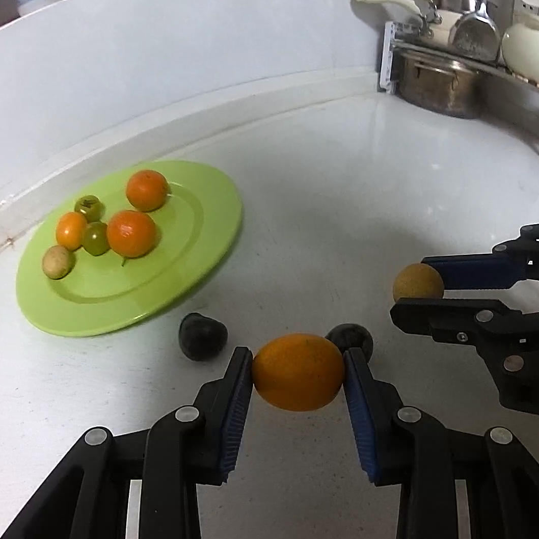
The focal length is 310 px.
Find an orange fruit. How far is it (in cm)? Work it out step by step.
Position in the image: (299, 368)
Endpoints: (298, 333), (298, 410)
Size in the image = 410 - 333 = 77 px
True size: about 2.9 cm
Distance from the camera = focal length * true size / size in the image = 310 * 2.9 / 77 = 11.7 cm
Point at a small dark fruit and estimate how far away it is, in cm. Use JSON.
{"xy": [203, 336], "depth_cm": 16.3}
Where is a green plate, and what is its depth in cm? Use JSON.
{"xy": [104, 295], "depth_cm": 19.9}
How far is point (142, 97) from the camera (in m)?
0.308
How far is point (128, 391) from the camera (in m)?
0.157
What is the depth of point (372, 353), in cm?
16.5
